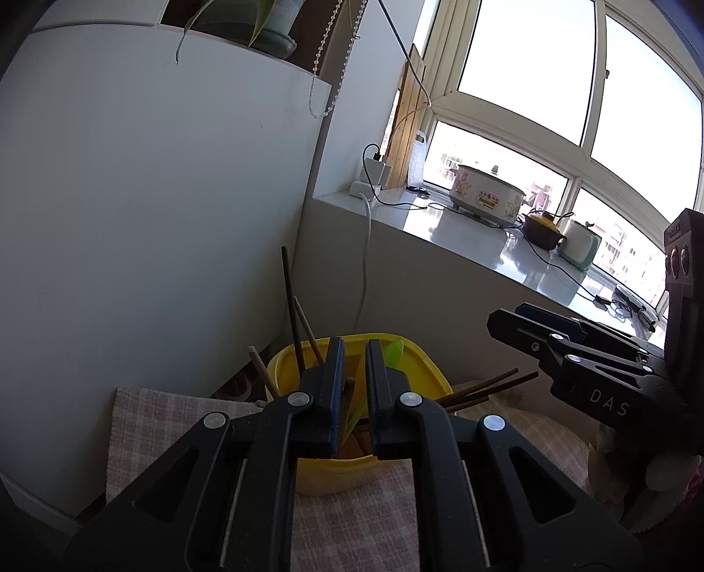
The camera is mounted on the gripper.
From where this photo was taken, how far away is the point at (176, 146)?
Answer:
19.1cm
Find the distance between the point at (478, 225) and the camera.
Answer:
70.7cm
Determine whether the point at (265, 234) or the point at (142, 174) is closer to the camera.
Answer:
the point at (142, 174)
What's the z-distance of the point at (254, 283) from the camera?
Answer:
42.2cm
